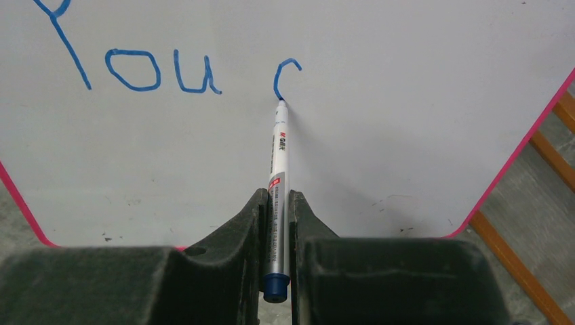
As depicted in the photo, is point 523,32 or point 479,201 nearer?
point 523,32

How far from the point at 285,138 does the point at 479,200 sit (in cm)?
24.8

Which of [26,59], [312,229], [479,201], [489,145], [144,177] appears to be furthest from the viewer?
[479,201]

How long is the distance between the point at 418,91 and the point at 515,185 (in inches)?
12.04

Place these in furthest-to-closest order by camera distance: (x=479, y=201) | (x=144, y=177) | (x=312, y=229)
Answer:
(x=479, y=201) → (x=144, y=177) → (x=312, y=229)

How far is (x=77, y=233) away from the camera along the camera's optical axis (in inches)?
10.47

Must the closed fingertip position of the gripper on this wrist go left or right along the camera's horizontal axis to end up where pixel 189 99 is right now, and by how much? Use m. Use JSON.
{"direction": "left", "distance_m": 0.064}

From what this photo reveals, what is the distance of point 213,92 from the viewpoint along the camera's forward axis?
0.648ft

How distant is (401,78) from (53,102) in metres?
0.234

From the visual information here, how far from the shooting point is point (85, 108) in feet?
0.627

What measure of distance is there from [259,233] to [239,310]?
0.124 ft

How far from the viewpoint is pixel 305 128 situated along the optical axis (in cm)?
23.2

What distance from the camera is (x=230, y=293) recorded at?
61mm

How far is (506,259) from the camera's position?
0.362 meters

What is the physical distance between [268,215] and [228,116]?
0.108 m

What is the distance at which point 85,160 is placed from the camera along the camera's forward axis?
219mm

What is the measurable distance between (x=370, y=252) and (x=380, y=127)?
22.2 cm

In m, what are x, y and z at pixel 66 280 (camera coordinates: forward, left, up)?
(0.032, 0.025, -0.013)

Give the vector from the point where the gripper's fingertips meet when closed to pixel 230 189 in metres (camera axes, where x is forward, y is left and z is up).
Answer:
(0.116, 0.051, -0.007)

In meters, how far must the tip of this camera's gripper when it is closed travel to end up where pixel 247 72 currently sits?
0.093

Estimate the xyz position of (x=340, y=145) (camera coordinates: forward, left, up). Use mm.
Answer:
(249, -40, 14)

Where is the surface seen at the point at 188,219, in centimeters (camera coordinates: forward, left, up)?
(28.2, 10.0, -5.6)

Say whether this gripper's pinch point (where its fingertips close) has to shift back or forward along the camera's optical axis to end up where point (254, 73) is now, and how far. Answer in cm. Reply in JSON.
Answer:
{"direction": "forward", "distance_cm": 4.6}

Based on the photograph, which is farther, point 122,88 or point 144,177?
point 144,177

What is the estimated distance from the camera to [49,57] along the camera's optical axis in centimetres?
16.7

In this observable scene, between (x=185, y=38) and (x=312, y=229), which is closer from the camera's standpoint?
(x=312, y=229)

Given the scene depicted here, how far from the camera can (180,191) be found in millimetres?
257
